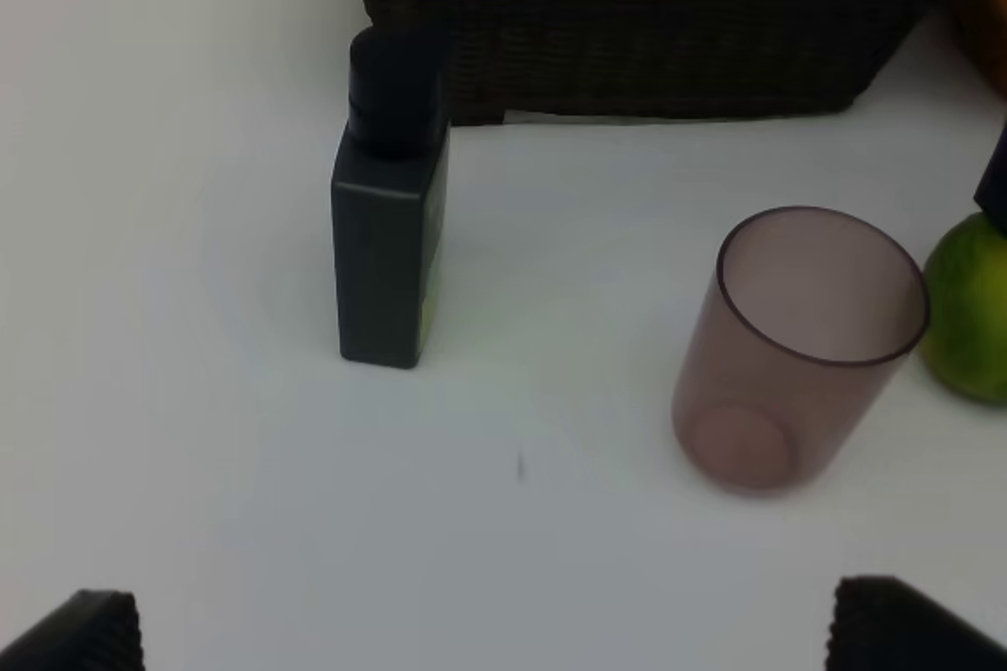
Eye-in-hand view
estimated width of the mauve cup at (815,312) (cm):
6.6
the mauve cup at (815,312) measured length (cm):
10.7
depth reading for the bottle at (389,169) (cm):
36.9
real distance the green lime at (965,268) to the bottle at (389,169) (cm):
23.9
